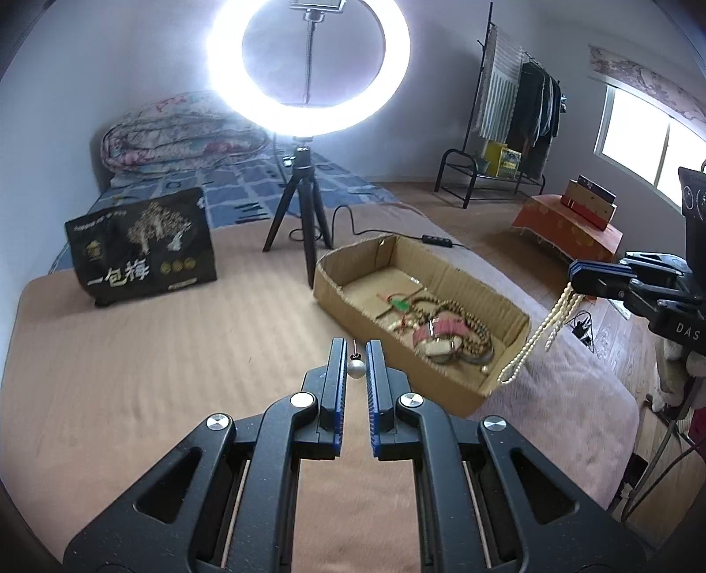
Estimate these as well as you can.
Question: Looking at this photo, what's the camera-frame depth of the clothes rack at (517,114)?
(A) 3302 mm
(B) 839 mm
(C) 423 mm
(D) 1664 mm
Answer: D

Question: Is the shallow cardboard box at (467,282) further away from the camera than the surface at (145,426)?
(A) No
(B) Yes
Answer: B

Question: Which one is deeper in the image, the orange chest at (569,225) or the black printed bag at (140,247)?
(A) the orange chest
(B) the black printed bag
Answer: A

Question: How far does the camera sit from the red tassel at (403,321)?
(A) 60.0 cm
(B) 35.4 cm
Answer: B

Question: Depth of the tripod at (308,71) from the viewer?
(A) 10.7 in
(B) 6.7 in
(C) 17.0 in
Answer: A

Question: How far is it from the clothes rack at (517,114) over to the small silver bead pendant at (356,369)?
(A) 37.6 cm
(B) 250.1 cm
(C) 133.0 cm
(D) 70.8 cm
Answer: B

